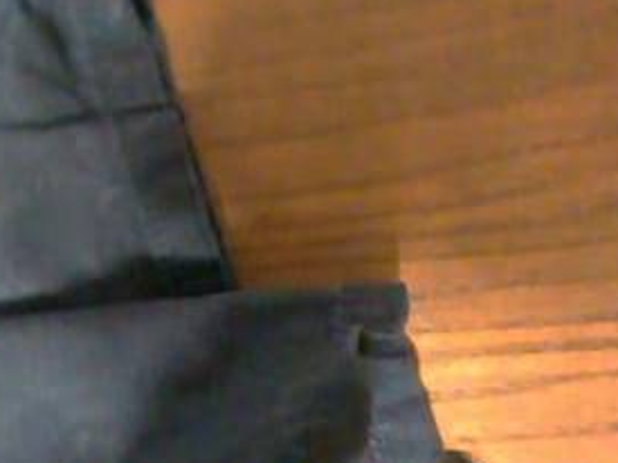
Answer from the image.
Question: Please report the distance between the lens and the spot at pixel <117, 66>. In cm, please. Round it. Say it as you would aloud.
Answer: Fifteen centimetres.

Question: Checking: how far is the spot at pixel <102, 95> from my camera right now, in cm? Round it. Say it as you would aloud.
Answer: Fifteen centimetres.

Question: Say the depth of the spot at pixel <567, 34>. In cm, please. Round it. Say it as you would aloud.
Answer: Sixteen centimetres.

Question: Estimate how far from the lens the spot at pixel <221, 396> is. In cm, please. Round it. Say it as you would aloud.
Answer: Thirteen centimetres.

